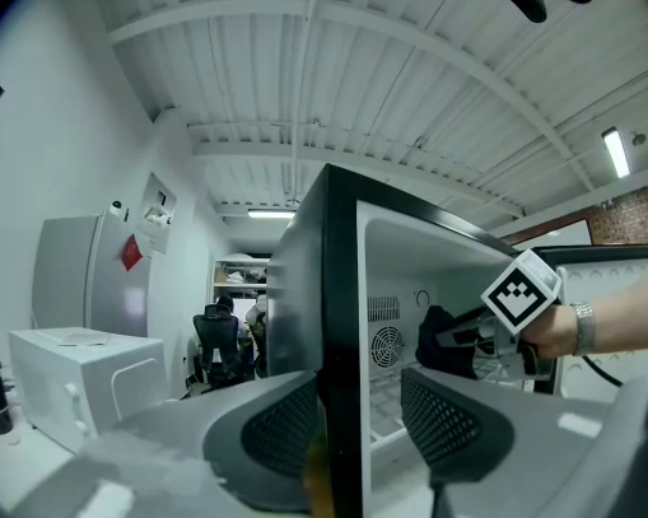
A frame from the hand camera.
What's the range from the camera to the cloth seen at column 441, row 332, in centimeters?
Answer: Maybe 25 cm.
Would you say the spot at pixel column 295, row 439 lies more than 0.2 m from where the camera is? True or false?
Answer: False
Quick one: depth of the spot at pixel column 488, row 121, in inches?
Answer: Approximately 52 in.
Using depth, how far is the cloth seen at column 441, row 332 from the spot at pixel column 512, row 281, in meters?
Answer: It comes to 0.14 m.
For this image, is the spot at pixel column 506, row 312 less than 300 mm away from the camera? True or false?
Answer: True
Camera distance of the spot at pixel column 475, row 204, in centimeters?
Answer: It's roughly 275 cm from the lens.
